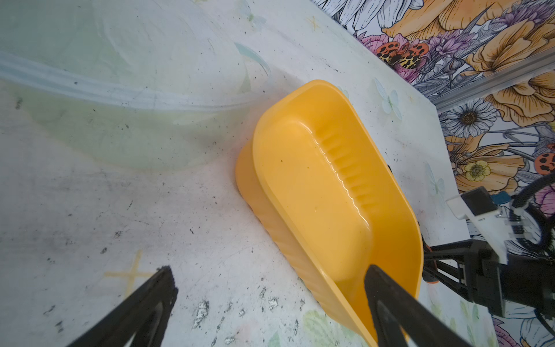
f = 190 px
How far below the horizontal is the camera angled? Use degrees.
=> 53 deg.
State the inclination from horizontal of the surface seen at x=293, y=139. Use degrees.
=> 3 deg.
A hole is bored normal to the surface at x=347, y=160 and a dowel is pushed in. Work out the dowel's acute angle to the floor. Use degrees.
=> 7 deg.
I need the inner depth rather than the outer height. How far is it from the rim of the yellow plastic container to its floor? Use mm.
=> 63 mm.
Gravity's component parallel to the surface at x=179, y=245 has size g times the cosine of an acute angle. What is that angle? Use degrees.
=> 90 deg.
